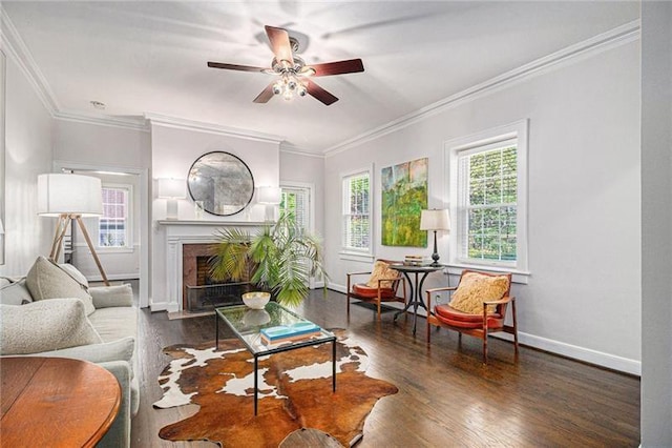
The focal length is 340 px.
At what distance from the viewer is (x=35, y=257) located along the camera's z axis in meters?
3.83

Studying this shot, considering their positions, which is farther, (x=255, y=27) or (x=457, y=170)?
(x=457, y=170)

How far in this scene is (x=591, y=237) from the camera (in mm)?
3039

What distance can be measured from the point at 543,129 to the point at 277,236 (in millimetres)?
2945

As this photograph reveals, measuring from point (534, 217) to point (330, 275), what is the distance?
4.07 meters

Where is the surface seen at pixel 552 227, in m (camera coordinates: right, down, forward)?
(2.08, 0.04, 3.31)

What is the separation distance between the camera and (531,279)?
3.48 meters

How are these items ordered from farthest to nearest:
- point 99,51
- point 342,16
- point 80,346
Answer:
point 99,51 > point 342,16 > point 80,346

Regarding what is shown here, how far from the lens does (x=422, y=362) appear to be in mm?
3055

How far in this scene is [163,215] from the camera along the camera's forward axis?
5.01 m

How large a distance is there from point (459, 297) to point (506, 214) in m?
1.11

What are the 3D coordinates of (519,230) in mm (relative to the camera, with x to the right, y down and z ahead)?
(1906, 71, 3582)

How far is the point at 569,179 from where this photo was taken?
3.19 m

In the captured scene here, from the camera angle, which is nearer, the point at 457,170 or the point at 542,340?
the point at 542,340

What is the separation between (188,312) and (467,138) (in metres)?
4.38

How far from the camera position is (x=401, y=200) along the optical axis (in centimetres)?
506

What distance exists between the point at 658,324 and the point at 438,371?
61.6 inches

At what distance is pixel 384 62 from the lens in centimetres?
335

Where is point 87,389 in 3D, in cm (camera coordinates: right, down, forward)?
(-75, 50, 104)

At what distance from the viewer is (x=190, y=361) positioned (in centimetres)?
304

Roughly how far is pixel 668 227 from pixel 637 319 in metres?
1.57

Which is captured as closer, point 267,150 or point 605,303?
point 605,303

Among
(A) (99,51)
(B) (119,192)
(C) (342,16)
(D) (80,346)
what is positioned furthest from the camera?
(B) (119,192)
